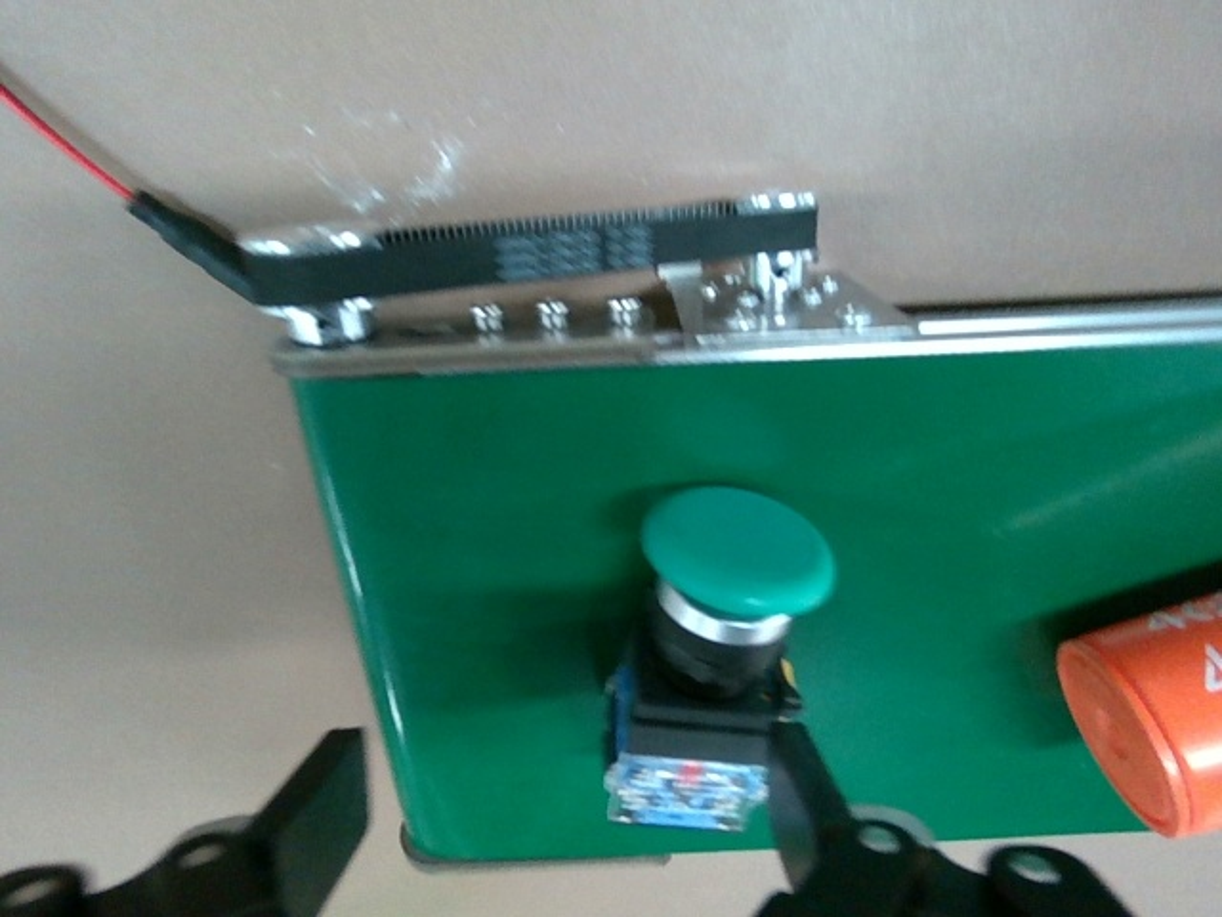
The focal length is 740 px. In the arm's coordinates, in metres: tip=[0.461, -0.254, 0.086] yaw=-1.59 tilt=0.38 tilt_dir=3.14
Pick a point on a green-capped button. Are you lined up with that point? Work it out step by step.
Green-capped button: at (726, 629)
Where the gripper would land: (574, 675)
Error right in the picture ≈ 0.034 m
Error up in the picture ≈ 0.031 m
Picture right, in the arm's axes = (cos(yaw), sin(yaw)) = (cos(-1.59), sin(-1.59)) = (-0.019, -1.000)
Picture up, in the arm's axes = (-sin(yaw), cos(yaw)) = (1.000, -0.019)
Move = error right × picture right + error up × picture up = 0.034 × (-0.019, -1.000) + 0.031 × (1.000, -0.019) = (0.030, -0.035) m
Target = tip + move = (0.461, -0.254) + (0.030, -0.035) = (0.491, -0.289) m
Distance to move = √(0.030² + (-0.035)²) = 0.046 m
Lined up (within 0.02 m)? 0.046 ≥ 0.02, so no
